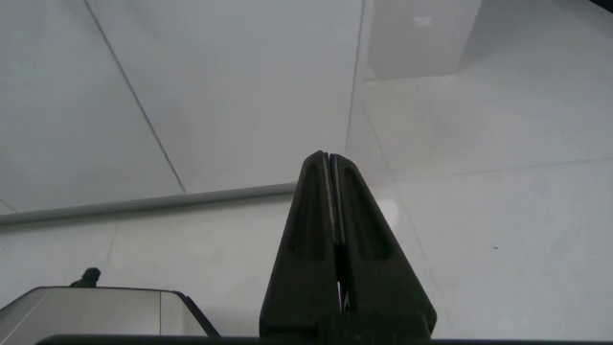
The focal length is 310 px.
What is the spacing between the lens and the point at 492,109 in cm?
114.3

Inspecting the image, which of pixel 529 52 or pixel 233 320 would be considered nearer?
pixel 233 320

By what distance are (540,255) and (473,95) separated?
647 millimetres

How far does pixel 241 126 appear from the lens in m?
0.65

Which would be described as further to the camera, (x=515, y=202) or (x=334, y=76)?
(x=515, y=202)

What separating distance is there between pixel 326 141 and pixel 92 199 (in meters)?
0.58

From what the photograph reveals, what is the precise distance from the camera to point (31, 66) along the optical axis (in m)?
0.49

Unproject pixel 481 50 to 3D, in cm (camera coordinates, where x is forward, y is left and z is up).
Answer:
(139.3, -79.0, 54.6)

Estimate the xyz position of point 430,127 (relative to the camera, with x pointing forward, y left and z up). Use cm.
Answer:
(108.2, -43.5, 15.5)

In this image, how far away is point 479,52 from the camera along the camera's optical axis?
54.41 inches

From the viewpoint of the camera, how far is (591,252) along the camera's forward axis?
799 millimetres

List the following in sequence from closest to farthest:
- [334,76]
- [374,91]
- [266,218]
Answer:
[334,76] → [266,218] → [374,91]

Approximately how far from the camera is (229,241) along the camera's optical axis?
0.81 m

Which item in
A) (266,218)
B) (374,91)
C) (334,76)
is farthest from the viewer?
(374,91)

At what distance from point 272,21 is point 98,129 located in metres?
0.40

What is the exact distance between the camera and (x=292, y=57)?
1.798ft

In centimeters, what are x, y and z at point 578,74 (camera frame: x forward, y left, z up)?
(127.8, -112.1, 40.4)

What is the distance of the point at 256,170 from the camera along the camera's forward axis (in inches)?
30.13

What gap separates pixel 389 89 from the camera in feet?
3.98

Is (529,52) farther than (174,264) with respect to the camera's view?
Yes

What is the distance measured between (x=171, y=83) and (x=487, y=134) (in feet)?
3.26

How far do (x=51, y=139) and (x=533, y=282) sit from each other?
43.20 inches

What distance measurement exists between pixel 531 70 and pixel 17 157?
5.559 feet
